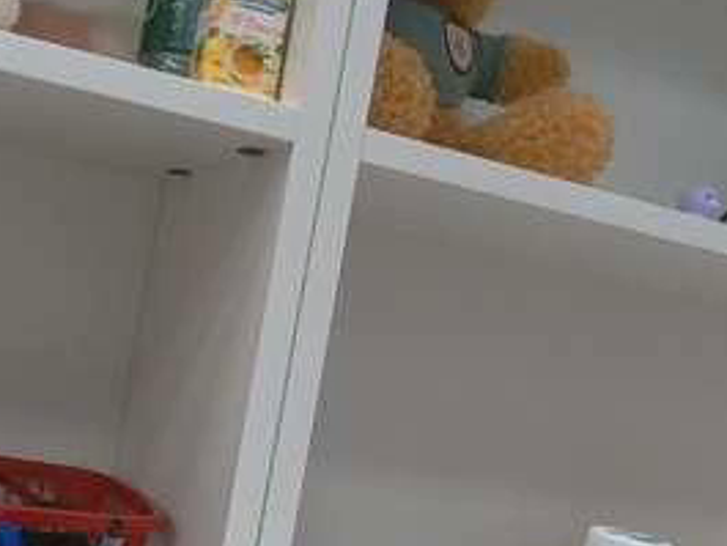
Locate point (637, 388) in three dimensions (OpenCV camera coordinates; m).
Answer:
(0.236, 0.101, 0.955)

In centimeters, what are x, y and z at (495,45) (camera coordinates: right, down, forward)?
(9.2, -16.1, 79.9)

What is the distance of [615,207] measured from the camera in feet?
2.124

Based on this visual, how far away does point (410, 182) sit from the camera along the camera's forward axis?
0.618 metres

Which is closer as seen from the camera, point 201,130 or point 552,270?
point 201,130

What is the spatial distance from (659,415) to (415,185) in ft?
1.467

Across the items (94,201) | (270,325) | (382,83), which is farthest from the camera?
(94,201)

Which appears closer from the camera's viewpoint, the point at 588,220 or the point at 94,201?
the point at 588,220

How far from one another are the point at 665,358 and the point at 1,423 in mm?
569

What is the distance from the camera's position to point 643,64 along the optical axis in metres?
0.958

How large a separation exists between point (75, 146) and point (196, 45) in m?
0.134

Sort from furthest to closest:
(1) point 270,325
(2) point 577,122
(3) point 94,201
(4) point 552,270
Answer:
(4) point 552,270, (3) point 94,201, (2) point 577,122, (1) point 270,325

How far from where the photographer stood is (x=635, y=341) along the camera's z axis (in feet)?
3.123

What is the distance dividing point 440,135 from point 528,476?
327mm

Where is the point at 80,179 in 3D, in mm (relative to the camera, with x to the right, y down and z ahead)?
(-196, -65, 738)

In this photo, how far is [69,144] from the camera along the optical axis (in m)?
0.672

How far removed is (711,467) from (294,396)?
0.572 meters

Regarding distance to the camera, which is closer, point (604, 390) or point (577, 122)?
point (577, 122)

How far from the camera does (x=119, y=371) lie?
754 mm

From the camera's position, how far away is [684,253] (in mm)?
715

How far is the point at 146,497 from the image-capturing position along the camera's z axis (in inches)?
26.08

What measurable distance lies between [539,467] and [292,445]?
0.409 meters

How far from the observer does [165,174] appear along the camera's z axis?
28.98 inches
